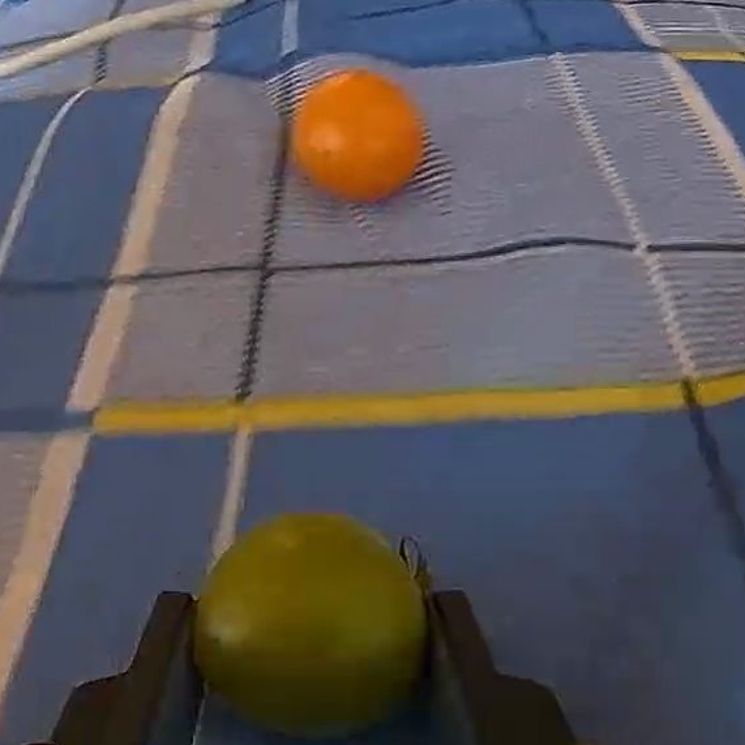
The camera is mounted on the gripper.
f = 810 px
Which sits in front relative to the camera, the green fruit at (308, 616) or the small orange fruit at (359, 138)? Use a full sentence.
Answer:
Measured from the camera, the closer of the green fruit at (308, 616) and the small orange fruit at (359, 138) is the green fruit.
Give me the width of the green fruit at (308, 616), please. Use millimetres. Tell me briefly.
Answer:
The width of the green fruit at (308, 616) is 32 millimetres.
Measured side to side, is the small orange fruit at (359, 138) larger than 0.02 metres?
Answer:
yes
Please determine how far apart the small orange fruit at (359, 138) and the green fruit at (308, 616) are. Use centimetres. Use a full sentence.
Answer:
The distance separating the small orange fruit at (359, 138) and the green fruit at (308, 616) is roughly 13.2 centimetres.
